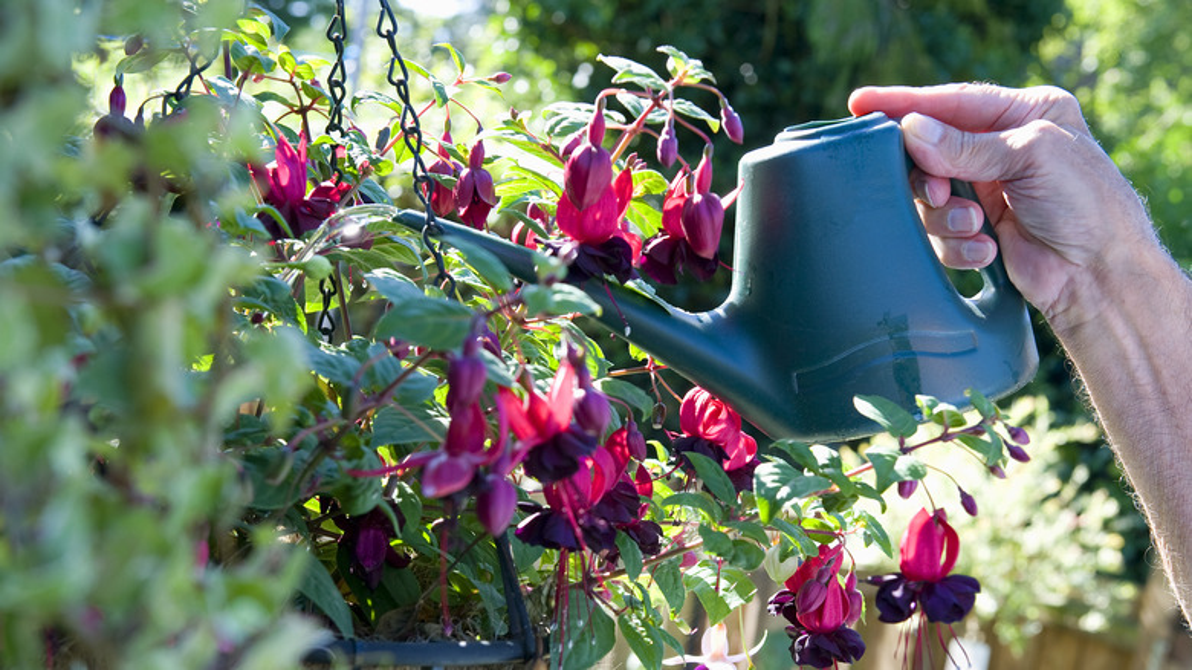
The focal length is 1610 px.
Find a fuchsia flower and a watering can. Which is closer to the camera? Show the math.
Fuchsia flower: pixel (596, 210), depth ≈ 67.7 cm
Watering can: pixel (824, 292), depth ≈ 78.0 cm
Comparison: 67.7 < 78.0
Answer: fuchsia flower
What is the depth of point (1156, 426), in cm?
100.6
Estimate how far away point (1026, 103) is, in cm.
99.4
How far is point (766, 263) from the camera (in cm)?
79.0
